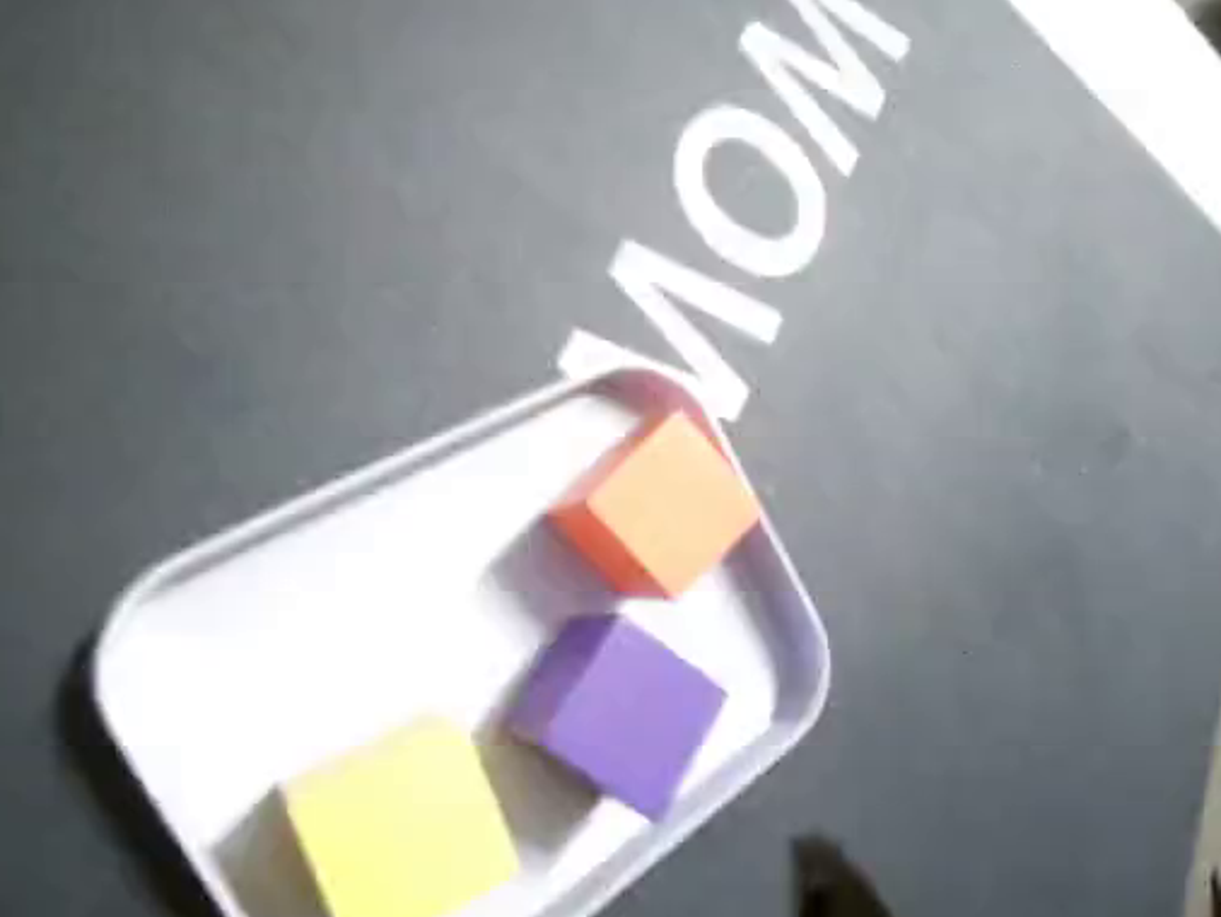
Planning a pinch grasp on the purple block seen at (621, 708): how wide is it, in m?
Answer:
0.031 meters
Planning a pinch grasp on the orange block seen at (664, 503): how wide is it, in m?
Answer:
0.030 meters
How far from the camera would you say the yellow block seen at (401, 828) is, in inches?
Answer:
4.8 inches
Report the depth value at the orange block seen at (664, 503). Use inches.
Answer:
5.5 inches
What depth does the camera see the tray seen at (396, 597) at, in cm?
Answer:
13.6 centimeters
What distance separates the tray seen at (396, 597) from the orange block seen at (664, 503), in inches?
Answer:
1.8 inches
